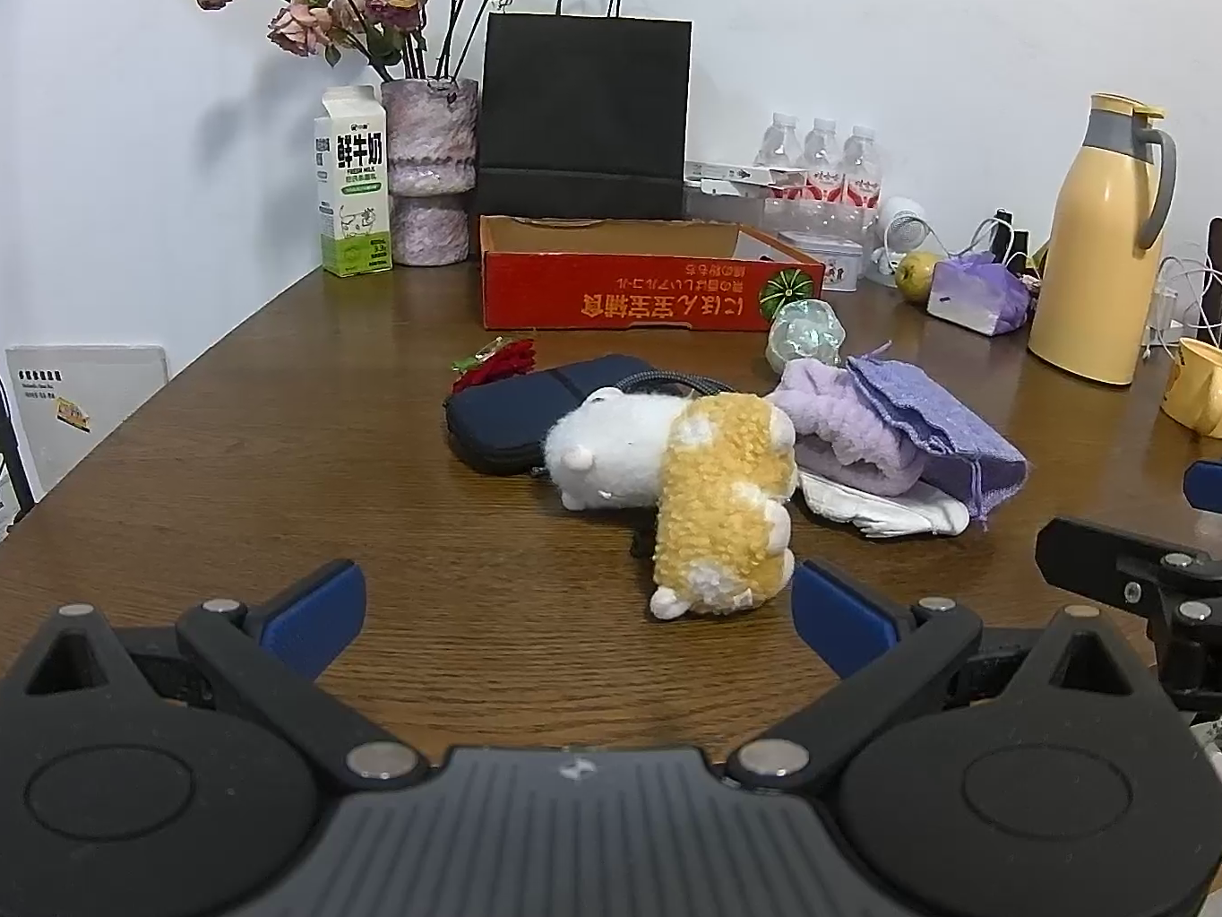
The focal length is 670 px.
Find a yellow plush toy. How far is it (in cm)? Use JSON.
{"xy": [729, 472], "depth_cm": 27.0}
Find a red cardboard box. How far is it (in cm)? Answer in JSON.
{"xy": [550, 273], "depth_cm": 58.1}
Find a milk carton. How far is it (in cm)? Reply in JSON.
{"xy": [351, 177], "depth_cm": 73.9}
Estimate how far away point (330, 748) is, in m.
0.060
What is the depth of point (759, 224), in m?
0.832
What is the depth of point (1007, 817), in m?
0.043
